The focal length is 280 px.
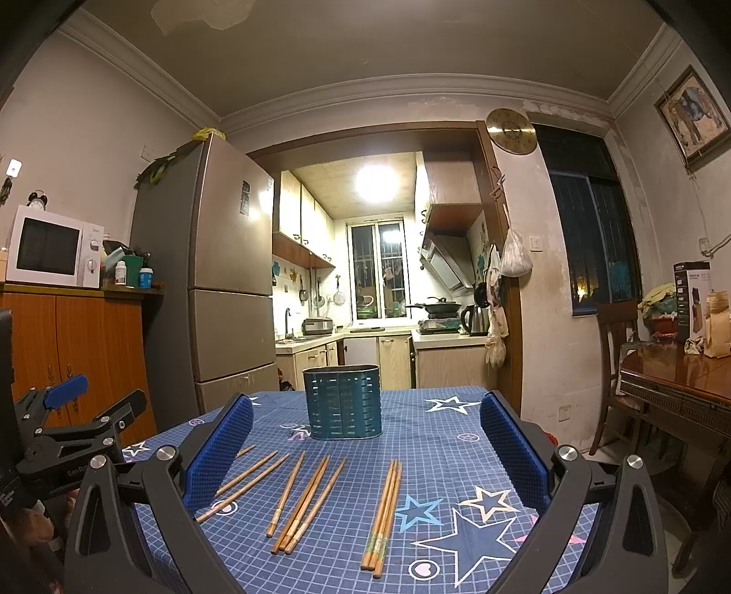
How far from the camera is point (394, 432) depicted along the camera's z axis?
0.539 metres

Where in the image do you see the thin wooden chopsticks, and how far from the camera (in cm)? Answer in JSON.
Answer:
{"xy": [379, 515], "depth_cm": 26.5}

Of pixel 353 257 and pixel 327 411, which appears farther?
pixel 353 257

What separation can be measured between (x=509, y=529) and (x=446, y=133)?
189.3 centimetres

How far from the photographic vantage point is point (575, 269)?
4.413 ft

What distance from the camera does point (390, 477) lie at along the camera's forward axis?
0.353 m

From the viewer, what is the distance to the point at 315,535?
0.234 meters

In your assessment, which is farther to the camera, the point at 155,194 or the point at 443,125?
the point at 443,125

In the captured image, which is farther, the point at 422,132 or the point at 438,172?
the point at 438,172

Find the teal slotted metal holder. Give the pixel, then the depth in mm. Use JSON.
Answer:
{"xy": [343, 402], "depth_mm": 520}

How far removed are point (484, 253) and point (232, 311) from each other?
1.702 meters

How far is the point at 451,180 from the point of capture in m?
1.694

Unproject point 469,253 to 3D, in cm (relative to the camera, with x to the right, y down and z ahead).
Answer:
(91.1, -50.1, 228.3)

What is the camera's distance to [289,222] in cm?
223.8

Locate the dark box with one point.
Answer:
(691, 297)

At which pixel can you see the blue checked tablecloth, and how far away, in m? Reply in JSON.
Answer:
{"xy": [448, 438], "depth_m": 0.464}

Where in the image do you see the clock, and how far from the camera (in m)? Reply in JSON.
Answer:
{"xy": [511, 130], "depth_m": 1.332}

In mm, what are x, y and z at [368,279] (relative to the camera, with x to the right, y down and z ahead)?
(56, -435, 3824)

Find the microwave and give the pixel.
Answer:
[55, 246]

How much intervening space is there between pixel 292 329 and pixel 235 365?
6.112 ft

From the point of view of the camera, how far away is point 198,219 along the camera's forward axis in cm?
90.7

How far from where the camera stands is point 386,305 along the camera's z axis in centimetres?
380.0

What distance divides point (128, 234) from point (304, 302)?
8.267 feet
